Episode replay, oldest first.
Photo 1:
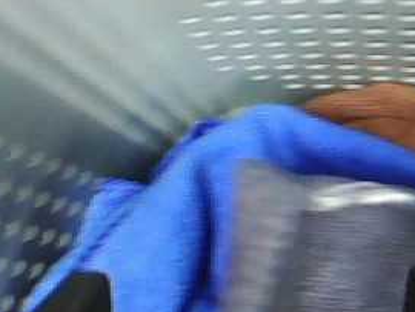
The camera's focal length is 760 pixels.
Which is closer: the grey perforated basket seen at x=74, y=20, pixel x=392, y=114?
the grey perforated basket seen at x=74, y=20
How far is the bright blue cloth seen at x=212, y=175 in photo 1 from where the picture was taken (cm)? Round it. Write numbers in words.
twenty centimetres
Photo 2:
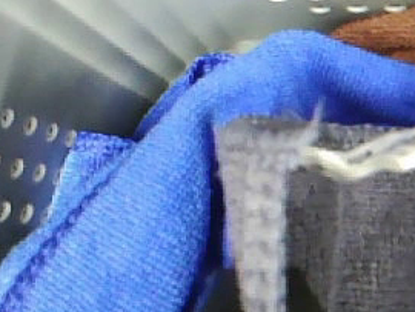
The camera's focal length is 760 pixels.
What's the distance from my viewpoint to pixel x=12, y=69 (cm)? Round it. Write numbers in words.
sixteen centimetres
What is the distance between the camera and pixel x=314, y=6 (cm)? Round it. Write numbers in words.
nineteen centimetres
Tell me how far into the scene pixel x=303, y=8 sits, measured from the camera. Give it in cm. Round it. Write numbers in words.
nineteen centimetres
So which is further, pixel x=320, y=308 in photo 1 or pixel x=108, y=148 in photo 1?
pixel x=108, y=148 in photo 1
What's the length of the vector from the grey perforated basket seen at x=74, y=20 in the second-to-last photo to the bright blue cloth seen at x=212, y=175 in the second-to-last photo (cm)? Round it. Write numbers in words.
five centimetres
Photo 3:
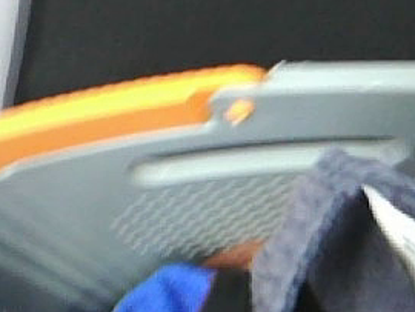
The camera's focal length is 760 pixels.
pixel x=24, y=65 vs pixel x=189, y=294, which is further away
pixel x=24, y=65
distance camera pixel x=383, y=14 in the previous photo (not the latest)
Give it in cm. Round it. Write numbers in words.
eighteen centimetres
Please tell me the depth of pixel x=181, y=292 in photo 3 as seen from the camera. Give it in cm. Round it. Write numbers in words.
thirty-nine centimetres
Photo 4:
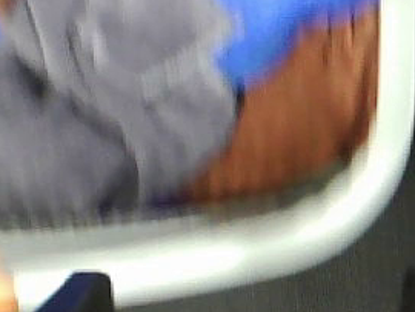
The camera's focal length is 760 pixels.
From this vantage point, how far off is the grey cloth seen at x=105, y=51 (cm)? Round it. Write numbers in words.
thirty-three centimetres
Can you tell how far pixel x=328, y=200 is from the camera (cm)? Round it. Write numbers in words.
twenty centimetres
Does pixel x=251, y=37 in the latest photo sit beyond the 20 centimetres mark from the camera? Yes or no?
yes
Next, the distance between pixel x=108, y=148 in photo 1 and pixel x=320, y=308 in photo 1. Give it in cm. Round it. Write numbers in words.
eight centimetres
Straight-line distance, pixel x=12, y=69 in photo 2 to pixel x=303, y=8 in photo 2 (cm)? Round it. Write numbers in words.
seven centimetres
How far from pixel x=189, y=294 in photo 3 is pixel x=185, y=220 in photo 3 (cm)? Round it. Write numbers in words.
five centimetres
